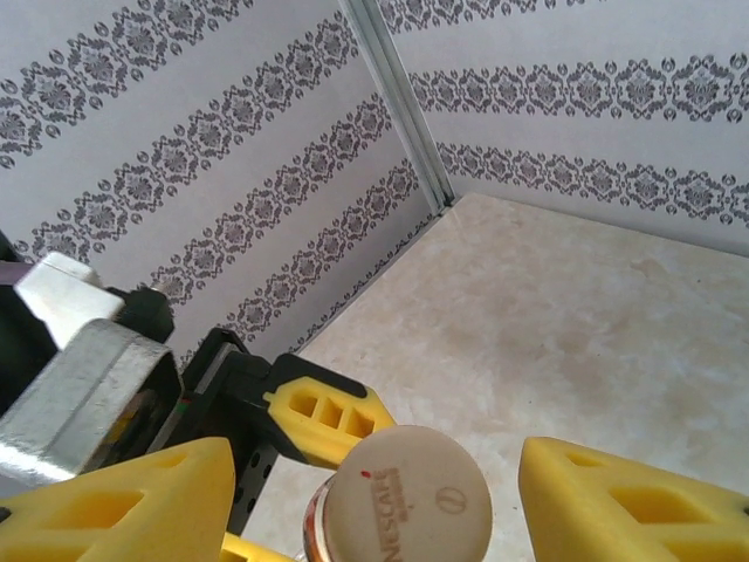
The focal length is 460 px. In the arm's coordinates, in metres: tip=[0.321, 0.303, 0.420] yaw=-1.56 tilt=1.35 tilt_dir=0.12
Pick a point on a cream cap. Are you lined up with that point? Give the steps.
Cream cap: pixel (410, 492)
Going straight down, the gripper lands: below the image
Error right in the image: about 0.005 m
Error up in the image: about -0.006 m (measured in the arm's xy plane; from this camera angle, the point appears above the landing spot)
Image right, in the arm's axes = (cos(yaw), sin(yaw)) = (cos(-1.56), sin(-1.56)) = (0.011, -1.000)
Image up, in the arm's axes = (-sin(yaw), cos(yaw)) = (1.000, 0.011)
Move = error right * image right + error up * image up = 0.005 * (0.011, -1.000) + (-0.006) * (1.000, 0.011) = (-0.006, -0.005) m
Goal = tip + move = (0.321, 0.303) + (-0.006, -0.005) = (0.315, 0.298) m
Distance to move = sqrt((-0.006)^2 + (-0.005)^2) = 0.008 m
Lined up (within 0.02 m)? 0.008 < 0.02, so yes
